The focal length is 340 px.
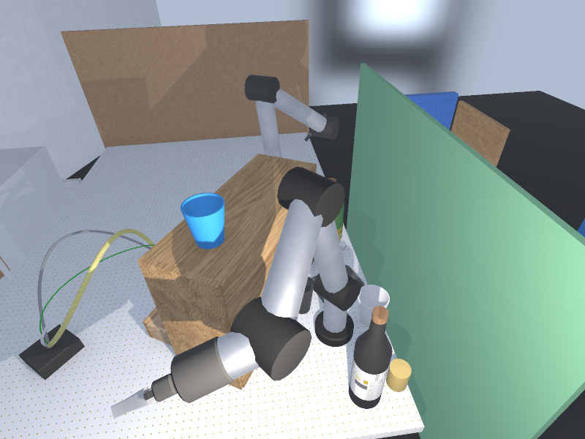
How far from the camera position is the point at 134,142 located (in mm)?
1992

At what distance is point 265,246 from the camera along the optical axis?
76.2 cm

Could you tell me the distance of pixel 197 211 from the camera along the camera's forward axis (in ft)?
2.328

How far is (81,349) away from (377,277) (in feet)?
4.867

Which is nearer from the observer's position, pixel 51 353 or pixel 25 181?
pixel 51 353

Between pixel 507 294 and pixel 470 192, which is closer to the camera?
pixel 507 294

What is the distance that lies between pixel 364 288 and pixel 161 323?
0.572 metres

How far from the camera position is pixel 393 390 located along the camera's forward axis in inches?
32.31

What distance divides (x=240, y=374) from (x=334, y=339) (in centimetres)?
47.2

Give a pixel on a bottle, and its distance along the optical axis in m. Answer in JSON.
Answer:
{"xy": [371, 361], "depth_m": 0.678}

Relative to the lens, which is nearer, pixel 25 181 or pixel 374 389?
pixel 374 389

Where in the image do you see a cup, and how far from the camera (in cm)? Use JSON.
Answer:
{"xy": [205, 225], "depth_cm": 65.1}

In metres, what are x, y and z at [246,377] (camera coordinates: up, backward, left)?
(-0.388, -0.838, 0.112)

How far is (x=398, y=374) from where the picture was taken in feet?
2.591

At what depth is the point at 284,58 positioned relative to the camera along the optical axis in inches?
71.71

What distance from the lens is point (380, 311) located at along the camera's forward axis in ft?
2.103

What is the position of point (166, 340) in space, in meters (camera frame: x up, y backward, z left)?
(-0.322, -0.912, 0.336)

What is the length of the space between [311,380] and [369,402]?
5.84 inches

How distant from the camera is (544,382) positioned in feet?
2.626

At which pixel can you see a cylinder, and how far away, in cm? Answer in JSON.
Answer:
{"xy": [398, 374], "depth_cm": 78.8}
